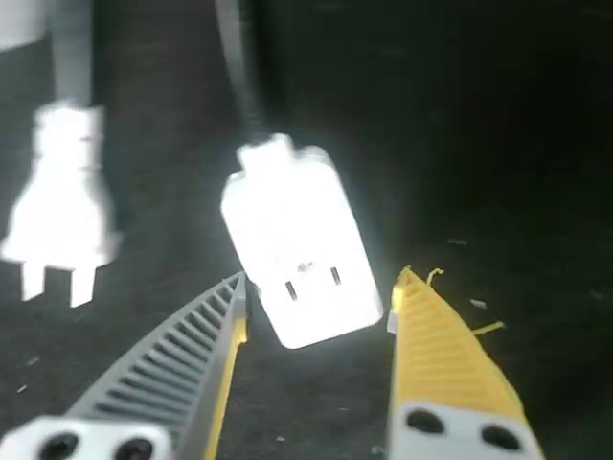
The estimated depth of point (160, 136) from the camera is 11.7 centimeters.
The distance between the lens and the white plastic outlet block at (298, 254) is 11.5 centimeters.
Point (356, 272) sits 11.7 centimeters from the camera.
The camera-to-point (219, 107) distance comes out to 11.4 centimeters.
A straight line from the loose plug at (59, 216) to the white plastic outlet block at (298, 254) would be 6.6 centimeters long.
